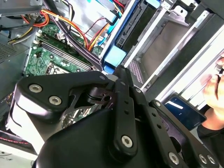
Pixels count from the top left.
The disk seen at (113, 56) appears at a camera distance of 8 inches.
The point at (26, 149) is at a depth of 12 inches.
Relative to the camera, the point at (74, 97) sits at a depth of 4 inches.
